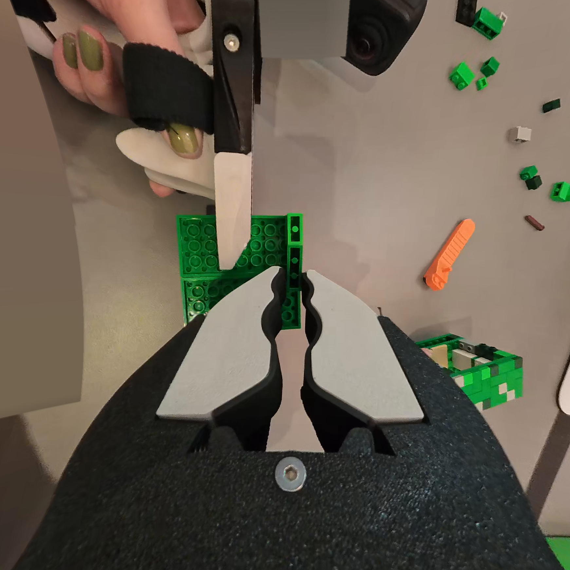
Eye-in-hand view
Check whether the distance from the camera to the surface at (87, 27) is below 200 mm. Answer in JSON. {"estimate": true}
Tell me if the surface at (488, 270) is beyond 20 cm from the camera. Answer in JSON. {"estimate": true}
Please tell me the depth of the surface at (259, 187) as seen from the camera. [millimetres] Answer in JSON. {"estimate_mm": 195}
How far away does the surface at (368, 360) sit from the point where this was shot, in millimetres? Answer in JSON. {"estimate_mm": 76}
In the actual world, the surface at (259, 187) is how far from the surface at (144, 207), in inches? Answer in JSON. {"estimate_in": 3.1}
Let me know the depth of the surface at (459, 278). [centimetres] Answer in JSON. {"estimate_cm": 24.9}
